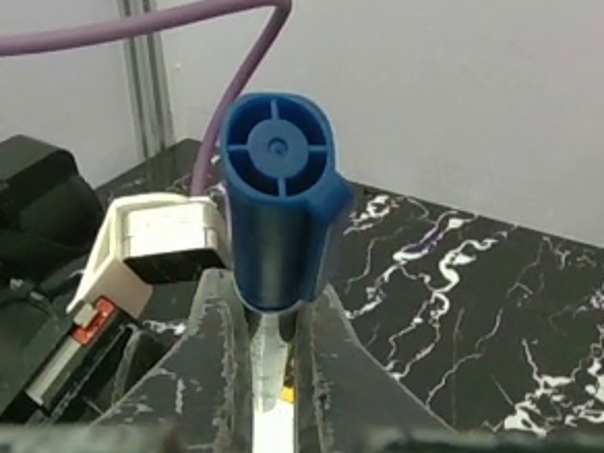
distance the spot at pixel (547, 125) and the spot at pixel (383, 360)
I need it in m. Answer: ~0.259 m.
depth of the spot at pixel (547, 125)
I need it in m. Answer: ~0.694 m.
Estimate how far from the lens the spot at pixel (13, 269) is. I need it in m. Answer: ~0.384 m.
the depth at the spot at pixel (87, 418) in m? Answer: ~0.339 m.
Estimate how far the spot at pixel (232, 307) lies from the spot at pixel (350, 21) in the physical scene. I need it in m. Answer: ~0.662 m.
